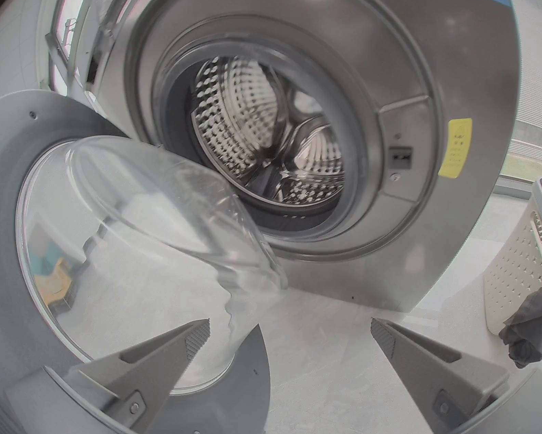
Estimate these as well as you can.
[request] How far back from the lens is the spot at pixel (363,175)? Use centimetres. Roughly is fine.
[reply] roughly 16 cm
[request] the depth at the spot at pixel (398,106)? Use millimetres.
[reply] roughly 102 mm
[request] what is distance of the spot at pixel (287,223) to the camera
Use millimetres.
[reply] roughly 346 mm
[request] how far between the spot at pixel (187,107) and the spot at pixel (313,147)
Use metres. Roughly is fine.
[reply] roughly 0.33 m
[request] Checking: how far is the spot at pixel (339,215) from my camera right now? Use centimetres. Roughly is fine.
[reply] roughly 22 cm
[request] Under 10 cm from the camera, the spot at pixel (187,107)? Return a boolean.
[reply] false
